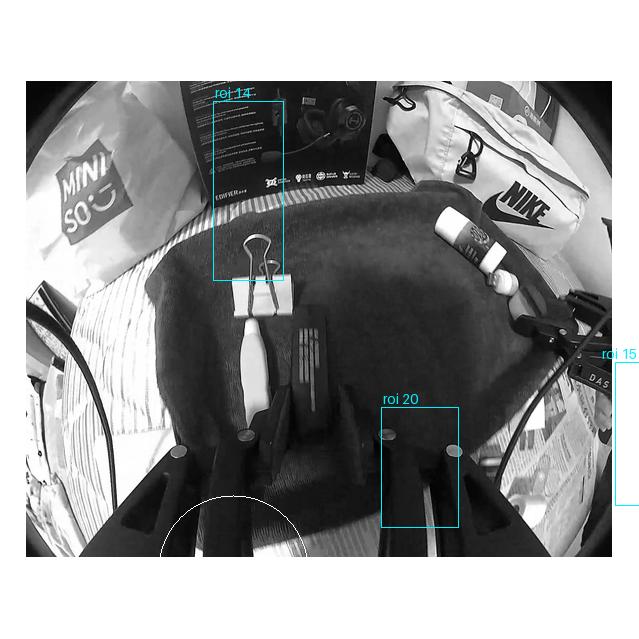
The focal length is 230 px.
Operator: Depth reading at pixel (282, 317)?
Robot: 15.2 cm
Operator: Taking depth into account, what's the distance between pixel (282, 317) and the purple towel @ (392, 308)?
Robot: 7.9 cm
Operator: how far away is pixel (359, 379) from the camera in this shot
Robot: 13.2 cm
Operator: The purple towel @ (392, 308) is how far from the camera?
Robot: 15.5 cm
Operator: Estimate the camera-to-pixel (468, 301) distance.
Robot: 15.9 cm
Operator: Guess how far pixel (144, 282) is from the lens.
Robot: 18.1 cm
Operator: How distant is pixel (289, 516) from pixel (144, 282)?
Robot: 24.4 cm
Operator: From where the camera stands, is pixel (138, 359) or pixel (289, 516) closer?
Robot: Pixel (289, 516)
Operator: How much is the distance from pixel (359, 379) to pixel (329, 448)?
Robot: 4.5 cm
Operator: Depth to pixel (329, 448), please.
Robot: 11.4 cm
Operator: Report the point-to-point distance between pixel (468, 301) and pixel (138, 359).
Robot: 28.2 cm
